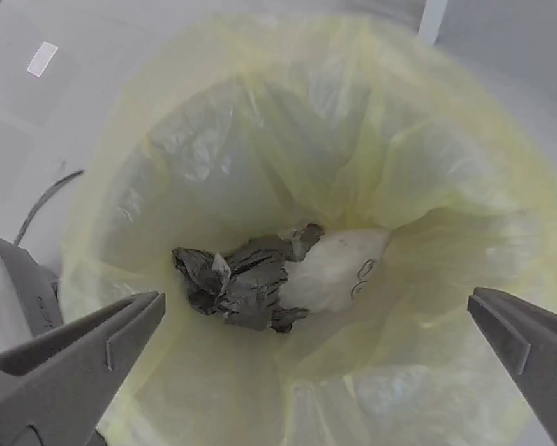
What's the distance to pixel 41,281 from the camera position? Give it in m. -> 0.264 m
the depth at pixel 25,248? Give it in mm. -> 498 mm
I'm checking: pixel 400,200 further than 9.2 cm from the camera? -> yep
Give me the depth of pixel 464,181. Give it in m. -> 0.147 m
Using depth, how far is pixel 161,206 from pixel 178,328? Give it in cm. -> 7.8 cm
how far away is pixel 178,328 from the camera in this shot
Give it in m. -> 0.213 m
